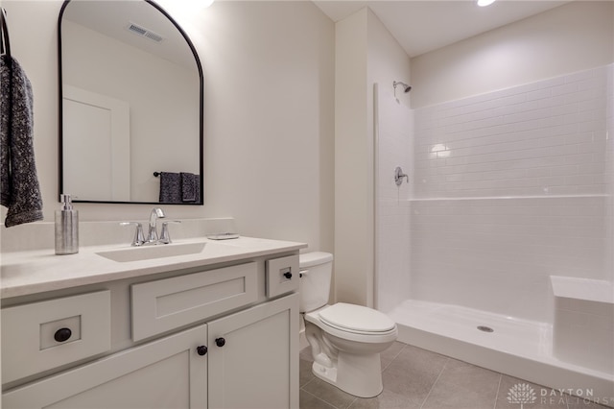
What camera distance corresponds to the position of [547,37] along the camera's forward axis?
231 centimetres

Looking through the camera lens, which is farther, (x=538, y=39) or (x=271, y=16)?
(x=538, y=39)

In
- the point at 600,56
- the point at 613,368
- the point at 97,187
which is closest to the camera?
the point at 97,187

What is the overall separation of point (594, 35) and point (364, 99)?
178 cm

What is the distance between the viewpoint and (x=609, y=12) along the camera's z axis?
2.09 metres

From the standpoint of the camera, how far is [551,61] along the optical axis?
90.6 inches

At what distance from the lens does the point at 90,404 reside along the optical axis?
0.66 m

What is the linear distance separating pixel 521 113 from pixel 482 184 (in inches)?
25.3

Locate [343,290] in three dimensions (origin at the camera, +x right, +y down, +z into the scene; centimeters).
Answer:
(29, 68, 229)

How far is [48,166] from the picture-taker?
103 cm

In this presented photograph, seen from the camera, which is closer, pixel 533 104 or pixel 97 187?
pixel 97 187

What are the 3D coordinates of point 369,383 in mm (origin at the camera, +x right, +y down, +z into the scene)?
(346, 986, 1584)

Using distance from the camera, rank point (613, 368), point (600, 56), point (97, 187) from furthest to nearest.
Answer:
point (600, 56) → point (613, 368) → point (97, 187)

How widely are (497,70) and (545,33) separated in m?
0.38

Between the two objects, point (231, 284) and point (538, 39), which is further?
point (538, 39)

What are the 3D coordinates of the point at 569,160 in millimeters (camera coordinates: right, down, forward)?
(2013, -335, 2205)

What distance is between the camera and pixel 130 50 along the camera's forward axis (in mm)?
1246

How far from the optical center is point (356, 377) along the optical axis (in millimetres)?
1600

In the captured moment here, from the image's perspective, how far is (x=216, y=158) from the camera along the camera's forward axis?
1.53m

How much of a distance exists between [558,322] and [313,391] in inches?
59.0

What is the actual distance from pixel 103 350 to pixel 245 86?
145cm

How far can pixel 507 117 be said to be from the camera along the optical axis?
2449 mm

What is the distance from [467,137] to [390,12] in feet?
4.16
